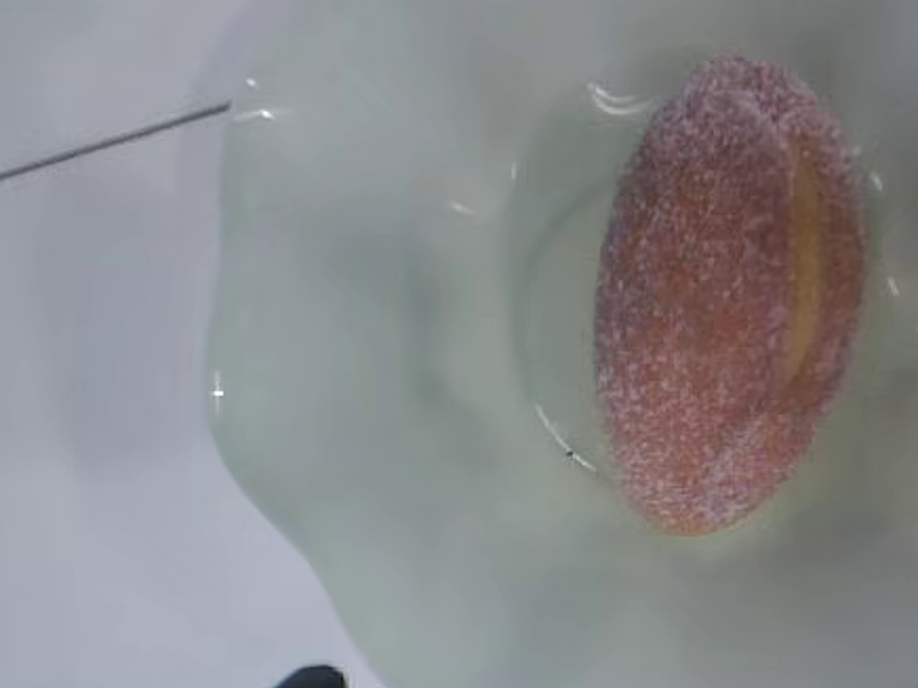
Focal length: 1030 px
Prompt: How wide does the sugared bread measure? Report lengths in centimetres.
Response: 5.9 cm.

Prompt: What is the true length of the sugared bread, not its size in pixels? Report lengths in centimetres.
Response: 11.3 cm.

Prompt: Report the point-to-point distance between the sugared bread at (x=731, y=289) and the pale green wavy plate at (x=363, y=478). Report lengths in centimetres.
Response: 9.8 cm.

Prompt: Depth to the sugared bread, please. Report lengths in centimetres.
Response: 22.0 cm.

